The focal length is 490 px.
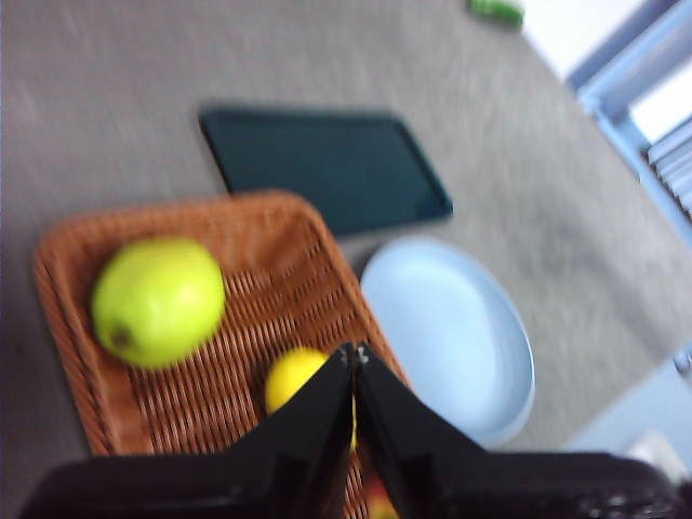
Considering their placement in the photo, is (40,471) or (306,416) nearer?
(306,416)

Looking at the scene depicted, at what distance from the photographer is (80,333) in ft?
0.87

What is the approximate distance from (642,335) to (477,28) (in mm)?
617

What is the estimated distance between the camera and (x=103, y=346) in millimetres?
286

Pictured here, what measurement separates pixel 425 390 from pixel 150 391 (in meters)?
0.23

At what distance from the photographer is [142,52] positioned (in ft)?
1.58

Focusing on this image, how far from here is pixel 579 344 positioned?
0.58 metres

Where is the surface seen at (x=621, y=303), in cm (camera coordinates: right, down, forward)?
(36.3, 5.9, 67.2)

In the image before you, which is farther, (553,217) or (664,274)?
(664,274)

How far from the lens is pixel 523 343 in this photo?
1.661 feet

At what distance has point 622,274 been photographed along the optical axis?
2.338ft

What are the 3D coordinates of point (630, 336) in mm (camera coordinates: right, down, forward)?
(361, 100, 645)

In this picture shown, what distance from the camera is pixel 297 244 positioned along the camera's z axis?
39.6 centimetres

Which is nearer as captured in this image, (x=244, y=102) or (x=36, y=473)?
(x=36, y=473)

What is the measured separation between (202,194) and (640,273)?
649mm

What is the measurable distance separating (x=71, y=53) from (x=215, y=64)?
13.7cm

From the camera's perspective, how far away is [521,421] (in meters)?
0.45

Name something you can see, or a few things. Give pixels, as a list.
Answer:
- basket [216,324]
